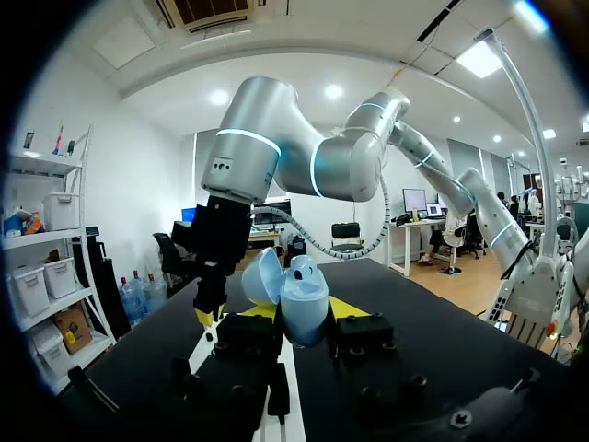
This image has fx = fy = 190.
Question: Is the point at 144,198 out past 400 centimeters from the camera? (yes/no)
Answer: No.

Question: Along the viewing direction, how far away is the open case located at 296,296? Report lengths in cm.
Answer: 9.1 centimeters.

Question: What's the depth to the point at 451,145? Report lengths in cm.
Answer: 299.6 centimeters.

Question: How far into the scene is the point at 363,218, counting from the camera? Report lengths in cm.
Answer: 288.7 centimeters.

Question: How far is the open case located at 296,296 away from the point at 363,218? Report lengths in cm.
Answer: 294.5 centimeters.

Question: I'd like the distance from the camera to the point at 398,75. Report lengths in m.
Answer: 1.485 meters.

